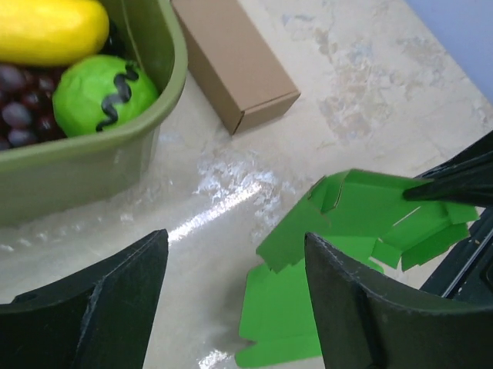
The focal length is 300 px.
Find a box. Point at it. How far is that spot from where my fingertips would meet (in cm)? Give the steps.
Where the fingertips would meet: pixel (234, 236), depth: about 14.8 cm
Box: pixel (245, 84), depth: about 36.0 cm
Ahead = object depth - fingertip depth = 36.0 - 14.8 = 21.2 cm
Right of the fingertips: about 0.1 cm
Down from the fingertips: about -14.8 cm
Straight-line distance = sqrt(ahead^2 + right^2 + down^2) = sqrt(21.2^2 + 0.1^2 + (-14.8)^2) = 25.9 cm
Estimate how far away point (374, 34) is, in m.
0.564
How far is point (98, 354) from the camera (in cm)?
7.9
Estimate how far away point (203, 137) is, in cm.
37.7
